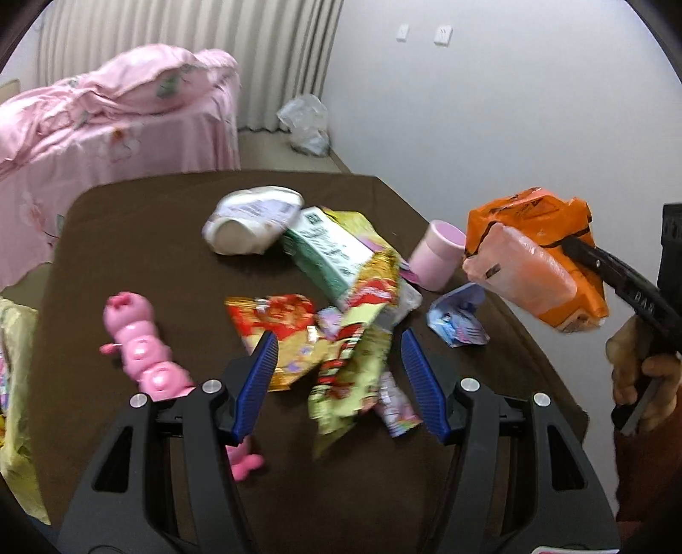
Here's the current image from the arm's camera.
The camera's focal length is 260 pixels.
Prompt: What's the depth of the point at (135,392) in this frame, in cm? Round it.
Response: The depth is 12 centimeters.

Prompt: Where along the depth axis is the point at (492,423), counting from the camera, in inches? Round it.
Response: Roughly 2 inches.

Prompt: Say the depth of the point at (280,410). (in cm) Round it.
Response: It's 15 centimeters away.

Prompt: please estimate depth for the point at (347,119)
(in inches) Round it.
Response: Maybe 58 inches.

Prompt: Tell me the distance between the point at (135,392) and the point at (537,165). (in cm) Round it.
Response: They're about 84 centimeters apart.

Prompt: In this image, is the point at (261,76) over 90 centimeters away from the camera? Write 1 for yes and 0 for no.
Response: 1

